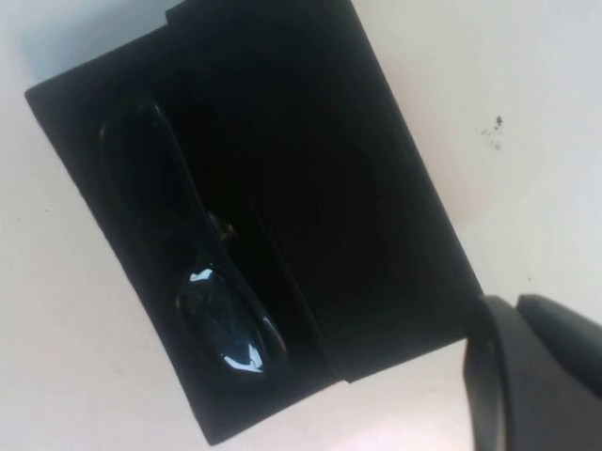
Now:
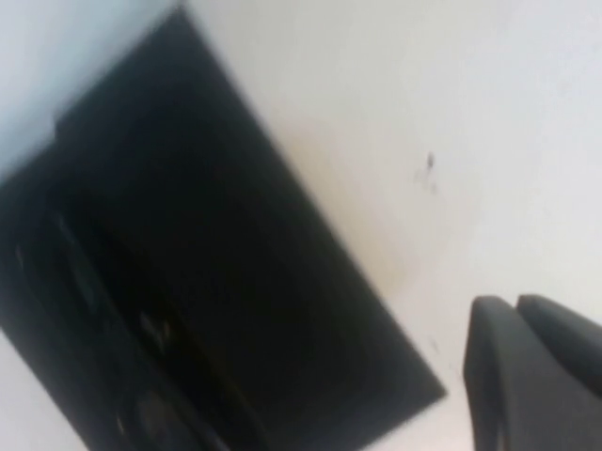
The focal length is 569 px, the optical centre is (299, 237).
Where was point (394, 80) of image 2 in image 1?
[483, 42]
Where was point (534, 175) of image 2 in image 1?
[593, 156]
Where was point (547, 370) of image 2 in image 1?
on the gripper
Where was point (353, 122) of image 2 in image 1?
[437, 76]
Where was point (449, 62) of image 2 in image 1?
[537, 35]
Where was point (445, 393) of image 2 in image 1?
hidden
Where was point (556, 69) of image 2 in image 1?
out of view
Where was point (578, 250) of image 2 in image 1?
out of view
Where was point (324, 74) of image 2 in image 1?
[418, 24]
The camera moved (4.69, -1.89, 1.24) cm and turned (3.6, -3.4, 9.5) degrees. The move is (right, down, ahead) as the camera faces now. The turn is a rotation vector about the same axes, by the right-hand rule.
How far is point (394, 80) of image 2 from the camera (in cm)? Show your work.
In image 1: (483, 42)
Lens distortion: small
Without the rotation = (483, 42) rotated by (-3.6, 3.4, -9.5) degrees = (485, 48)
Disparity in x = 485 − 394 = 91 px
Pixels from centre = 485 − 299 = 186 px
Depth = (focal length × move right − pixels from centre × move ahead) / disparity = (569 × 4.69 − 186 × 1.24) / 91 = (2668.61 − 230.64) / 91 = 2437.97 / 91 = 26.8 cm
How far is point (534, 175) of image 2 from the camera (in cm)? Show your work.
In image 1: (593, 156)
Lens distortion: small
Without the rotation = (593, 156) rotated by (-3.6, 3.4, -9.5) degrees = (619, 139)
Disparity in x = 619 − 534 = 85 px
Pixels from centre = 619 − 299 = 320 px
Depth = (focal length × move right − pixels from centre × move ahead) / disparity = (569 × 4.69 − 320 × 1.24) / 85 = (2668.61 − 396.8) / 85 = 2271.81 / 85 = 26.7 cm
